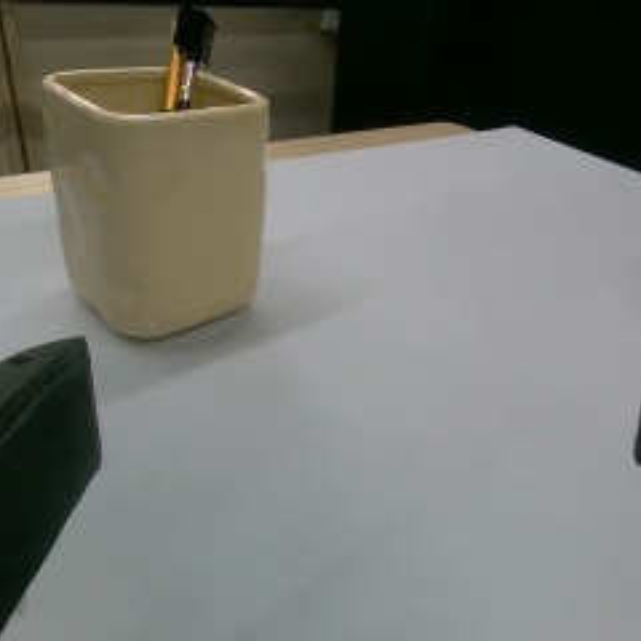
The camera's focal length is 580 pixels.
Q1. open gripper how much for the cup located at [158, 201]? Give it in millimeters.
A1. 95mm

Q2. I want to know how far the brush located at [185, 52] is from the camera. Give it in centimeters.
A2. 29.2cm

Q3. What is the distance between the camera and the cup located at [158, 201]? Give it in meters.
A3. 0.241m

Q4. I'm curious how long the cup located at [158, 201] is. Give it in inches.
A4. 5.4in

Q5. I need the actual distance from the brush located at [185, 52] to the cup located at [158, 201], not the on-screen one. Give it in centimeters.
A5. 10.0cm

